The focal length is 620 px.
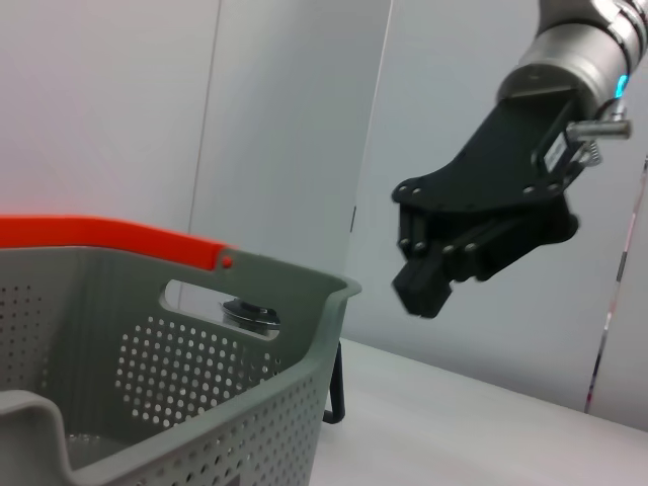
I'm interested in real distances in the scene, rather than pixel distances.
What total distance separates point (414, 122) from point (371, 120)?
0.226ft

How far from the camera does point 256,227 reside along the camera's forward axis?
2.453ft

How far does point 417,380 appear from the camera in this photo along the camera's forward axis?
823mm

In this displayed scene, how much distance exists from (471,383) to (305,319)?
0.474m

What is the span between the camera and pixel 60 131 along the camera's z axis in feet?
1.572

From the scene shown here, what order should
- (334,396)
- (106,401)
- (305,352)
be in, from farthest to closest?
(334,396), (106,401), (305,352)

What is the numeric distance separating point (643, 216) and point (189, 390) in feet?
2.156

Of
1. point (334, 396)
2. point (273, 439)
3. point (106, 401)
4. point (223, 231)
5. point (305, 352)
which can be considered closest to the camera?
point (273, 439)

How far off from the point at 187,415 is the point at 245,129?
0.329 metres

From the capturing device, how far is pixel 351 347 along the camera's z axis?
0.916 meters

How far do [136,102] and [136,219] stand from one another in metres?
0.105

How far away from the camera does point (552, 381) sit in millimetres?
881

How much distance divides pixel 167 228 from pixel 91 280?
120mm

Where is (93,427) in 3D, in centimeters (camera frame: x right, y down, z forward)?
(-18.6, 15.0, 51.7)

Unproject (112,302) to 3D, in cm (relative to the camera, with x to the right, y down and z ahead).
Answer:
(-16.7, 4.5, 50.8)

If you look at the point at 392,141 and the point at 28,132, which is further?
the point at 392,141

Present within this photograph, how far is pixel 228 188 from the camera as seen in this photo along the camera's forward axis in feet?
2.238

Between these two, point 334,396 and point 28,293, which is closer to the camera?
point 28,293

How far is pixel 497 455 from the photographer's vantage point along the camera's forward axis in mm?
639

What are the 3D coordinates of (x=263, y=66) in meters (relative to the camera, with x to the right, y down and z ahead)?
(-0.060, -0.203, 0.695)

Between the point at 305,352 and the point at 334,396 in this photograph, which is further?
the point at 334,396

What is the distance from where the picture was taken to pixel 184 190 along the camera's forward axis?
2.033ft

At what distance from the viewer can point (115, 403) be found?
20.23 inches
